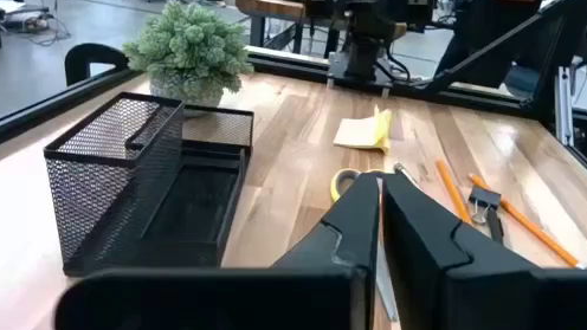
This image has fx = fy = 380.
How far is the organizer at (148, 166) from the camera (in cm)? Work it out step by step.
Real size ≈ 15.1 cm
Edges: (51, 187), (243, 174)
Size in pixels = √((243 - 51)² + (187 - 174)²) = 192 px
Depth = focal length × real size / size in pixels = 380 × 15.1 / 192 = 29.9 cm
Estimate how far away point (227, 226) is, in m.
0.33
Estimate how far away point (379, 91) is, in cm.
75.5
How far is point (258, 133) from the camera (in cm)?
52.3
